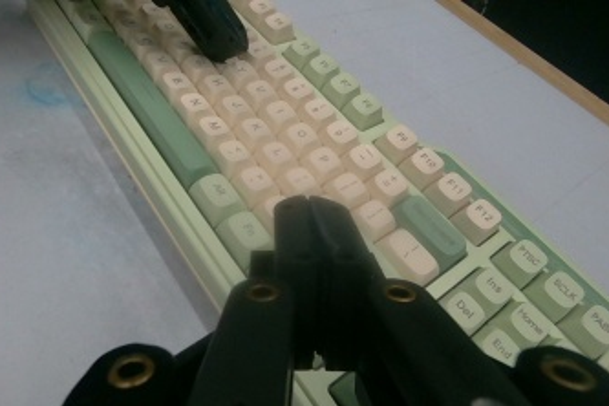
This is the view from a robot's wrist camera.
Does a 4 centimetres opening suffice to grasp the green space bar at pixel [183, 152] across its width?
Yes

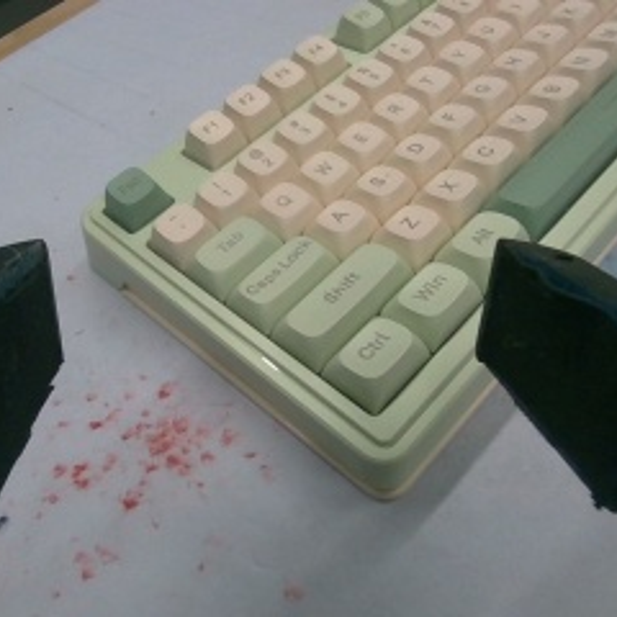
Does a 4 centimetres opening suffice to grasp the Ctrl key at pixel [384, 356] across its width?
Yes

